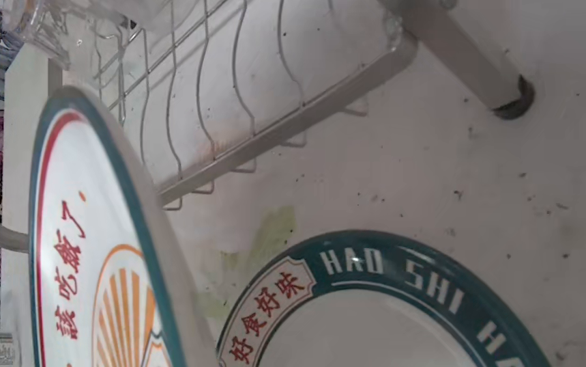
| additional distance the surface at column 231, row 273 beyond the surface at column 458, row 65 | 135 mm |
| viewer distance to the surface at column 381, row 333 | 212 mm |
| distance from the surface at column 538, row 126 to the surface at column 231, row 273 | 197 mm |
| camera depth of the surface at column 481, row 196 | 217 mm |
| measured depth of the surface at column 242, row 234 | 318 mm |
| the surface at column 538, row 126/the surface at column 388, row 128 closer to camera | the surface at column 538, row 126 |
